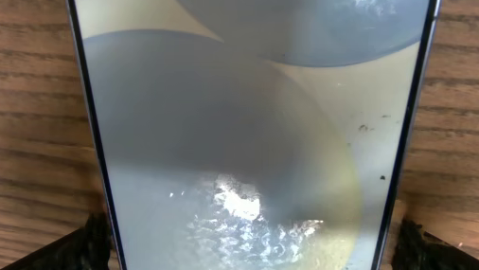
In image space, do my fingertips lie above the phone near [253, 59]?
No.
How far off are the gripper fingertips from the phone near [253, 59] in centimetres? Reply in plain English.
Around 5.5 cm to the phone near [253, 59].
